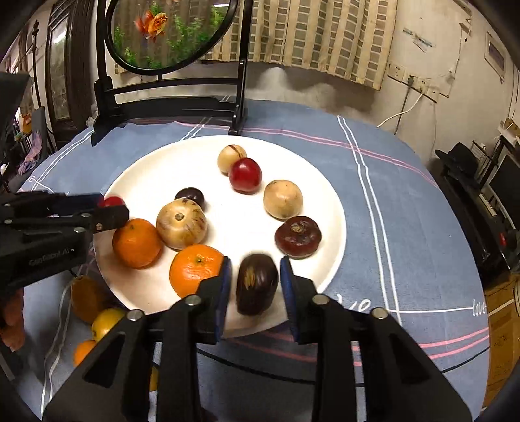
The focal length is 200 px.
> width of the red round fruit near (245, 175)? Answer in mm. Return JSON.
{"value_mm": 37}
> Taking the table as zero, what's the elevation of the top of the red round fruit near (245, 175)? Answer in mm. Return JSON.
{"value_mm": 33}
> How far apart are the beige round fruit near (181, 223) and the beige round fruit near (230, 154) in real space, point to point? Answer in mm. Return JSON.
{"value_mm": 113}
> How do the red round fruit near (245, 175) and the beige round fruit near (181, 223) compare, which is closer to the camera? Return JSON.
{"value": "beige round fruit"}
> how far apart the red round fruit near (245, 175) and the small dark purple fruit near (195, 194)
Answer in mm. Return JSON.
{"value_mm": 58}
